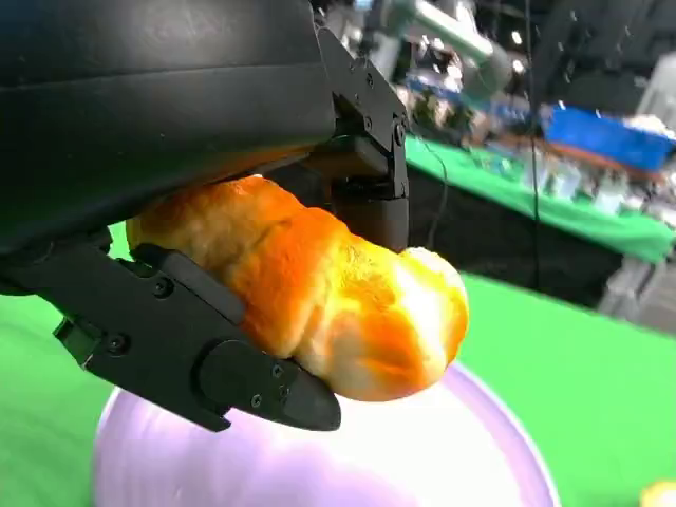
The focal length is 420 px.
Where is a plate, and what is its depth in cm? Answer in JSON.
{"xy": [465, 453], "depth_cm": 21.0}
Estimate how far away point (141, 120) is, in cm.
6.0
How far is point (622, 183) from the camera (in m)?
0.86
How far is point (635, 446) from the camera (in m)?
0.27
